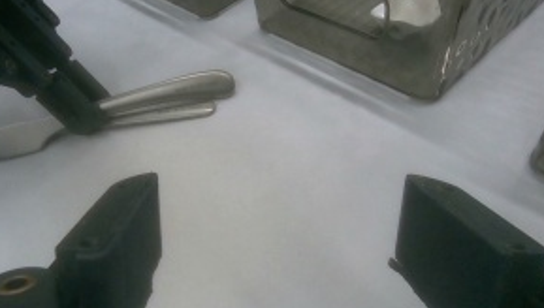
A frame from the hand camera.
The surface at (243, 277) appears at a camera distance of 19.1 centimeters.
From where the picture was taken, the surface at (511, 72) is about 25.7 centimeters away.
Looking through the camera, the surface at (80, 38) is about 35.3 centimeters away.
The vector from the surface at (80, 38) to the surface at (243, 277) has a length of 27.7 centimeters.
